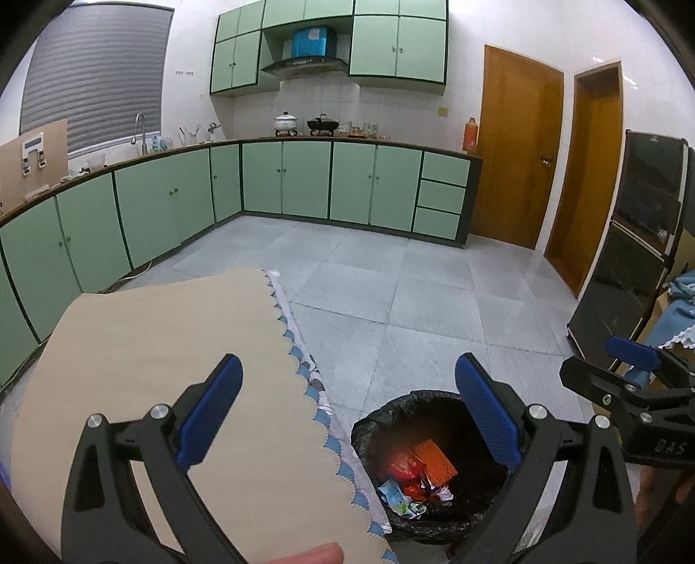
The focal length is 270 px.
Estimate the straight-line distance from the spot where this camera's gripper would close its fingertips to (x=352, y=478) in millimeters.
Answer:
179

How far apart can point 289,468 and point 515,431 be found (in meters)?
0.238

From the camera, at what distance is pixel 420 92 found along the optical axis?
1.992 meters

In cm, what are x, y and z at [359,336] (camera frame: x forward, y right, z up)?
(114.5, 3.9, -22.7)

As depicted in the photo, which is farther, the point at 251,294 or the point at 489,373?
the point at 489,373

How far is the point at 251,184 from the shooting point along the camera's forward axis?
91.63 inches

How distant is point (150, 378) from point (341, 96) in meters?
2.776

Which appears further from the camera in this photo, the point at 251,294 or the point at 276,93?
the point at 276,93

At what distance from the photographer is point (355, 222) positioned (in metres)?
2.255

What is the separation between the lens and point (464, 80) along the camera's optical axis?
1.807 m

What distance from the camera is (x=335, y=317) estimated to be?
49.09 inches

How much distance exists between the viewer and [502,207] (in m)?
2.311

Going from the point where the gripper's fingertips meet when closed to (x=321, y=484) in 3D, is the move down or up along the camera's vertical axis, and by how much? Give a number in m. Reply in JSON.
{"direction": "down", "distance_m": 0.162}

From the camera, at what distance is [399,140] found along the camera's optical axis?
2.287m

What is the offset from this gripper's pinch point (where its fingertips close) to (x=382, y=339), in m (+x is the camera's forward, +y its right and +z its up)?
(1.006, 0.139, -0.207)

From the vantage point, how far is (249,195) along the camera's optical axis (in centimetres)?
239.4

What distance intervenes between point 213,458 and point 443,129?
272.7 centimetres

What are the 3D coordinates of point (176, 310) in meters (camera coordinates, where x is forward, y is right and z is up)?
(0.412, -0.318, -0.048)

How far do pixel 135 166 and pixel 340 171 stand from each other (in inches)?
62.42

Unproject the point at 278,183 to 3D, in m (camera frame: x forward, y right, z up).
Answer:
(2.251, -0.649, 0.920)

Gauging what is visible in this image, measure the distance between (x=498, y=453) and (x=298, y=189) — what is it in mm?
2405

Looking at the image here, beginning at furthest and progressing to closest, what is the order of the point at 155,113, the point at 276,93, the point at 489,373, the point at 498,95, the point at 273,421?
the point at 276,93, the point at 498,95, the point at 155,113, the point at 489,373, the point at 273,421

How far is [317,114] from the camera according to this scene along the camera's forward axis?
2331mm

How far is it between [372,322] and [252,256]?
1.006m

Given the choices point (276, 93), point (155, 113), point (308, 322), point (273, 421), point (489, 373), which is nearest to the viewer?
point (273, 421)

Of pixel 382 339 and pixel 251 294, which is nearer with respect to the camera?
pixel 251 294

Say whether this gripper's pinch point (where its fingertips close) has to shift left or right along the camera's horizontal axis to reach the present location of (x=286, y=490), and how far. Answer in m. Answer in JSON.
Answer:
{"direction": "left", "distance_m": 0.062}
